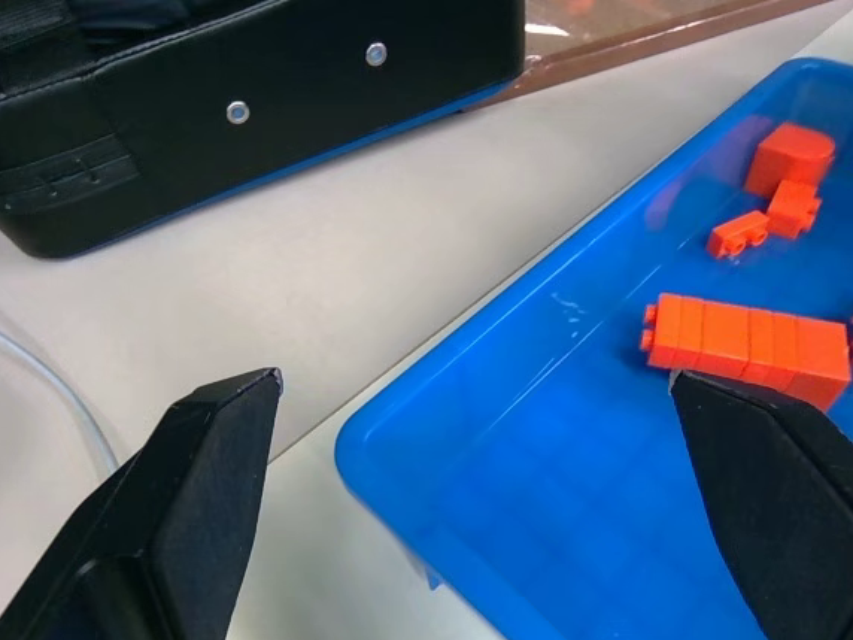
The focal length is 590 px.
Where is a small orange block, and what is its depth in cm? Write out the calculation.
Position in the image: (743, 231)
Endpoints: (707, 249), (767, 223)
Apparent size = √((767 - 707)² + (249 - 223)²) = 65 px
Physical size ≈ 3.1 cm
Depth = focal length × physical size / apparent size = 590 × 3.1 / 65 = 28.1 cm
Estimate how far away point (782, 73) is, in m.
0.301
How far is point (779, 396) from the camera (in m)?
0.081
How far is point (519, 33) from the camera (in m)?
0.372
